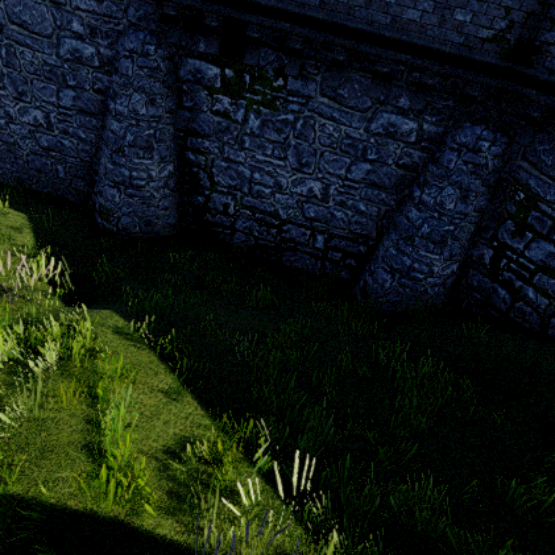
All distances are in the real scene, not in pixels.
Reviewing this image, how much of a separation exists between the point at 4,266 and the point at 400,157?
9.81 metres

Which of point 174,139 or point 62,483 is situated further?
point 174,139

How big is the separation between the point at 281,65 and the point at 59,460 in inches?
366

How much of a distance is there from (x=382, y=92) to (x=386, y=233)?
3.36 m

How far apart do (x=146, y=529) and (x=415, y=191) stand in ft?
29.2

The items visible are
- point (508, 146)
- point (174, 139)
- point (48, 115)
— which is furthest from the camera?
point (48, 115)

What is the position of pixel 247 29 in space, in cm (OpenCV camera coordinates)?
(-66, -552, 967)

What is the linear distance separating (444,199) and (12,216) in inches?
446

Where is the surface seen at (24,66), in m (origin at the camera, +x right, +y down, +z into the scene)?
(-6.94, -5.77, 11.99)

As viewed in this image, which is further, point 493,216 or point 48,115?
point 48,115

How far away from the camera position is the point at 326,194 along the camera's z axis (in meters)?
11.6

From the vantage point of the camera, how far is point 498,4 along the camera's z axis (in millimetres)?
8144

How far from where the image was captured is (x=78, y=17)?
10911 millimetres

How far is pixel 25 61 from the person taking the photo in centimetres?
1190

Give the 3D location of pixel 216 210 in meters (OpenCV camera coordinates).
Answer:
(-1.80, -1.99, 12.79)

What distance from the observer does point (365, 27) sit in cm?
888

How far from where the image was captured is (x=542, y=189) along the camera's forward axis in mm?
8918

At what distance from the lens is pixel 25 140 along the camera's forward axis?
1326 centimetres

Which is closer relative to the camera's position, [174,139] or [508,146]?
[508,146]

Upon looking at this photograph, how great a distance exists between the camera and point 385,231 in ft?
38.3

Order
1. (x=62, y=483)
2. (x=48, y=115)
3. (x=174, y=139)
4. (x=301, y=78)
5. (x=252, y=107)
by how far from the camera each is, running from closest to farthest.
(x=62, y=483), (x=301, y=78), (x=252, y=107), (x=174, y=139), (x=48, y=115)

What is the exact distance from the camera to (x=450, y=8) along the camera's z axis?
8.38 metres

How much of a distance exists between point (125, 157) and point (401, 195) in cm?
724
